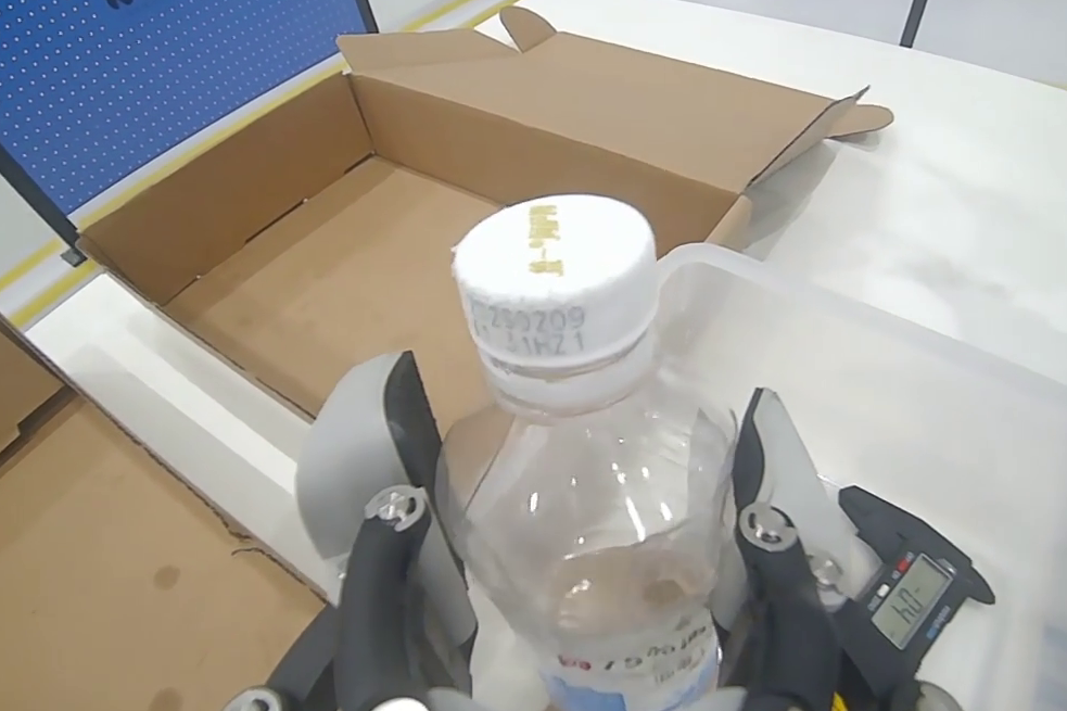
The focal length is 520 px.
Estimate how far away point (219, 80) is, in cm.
187.8
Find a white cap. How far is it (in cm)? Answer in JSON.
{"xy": [559, 284], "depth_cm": 8.2}
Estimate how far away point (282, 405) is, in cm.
28.8
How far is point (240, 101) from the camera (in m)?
1.975
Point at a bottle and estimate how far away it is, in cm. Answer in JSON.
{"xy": [583, 495], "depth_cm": 10.2}
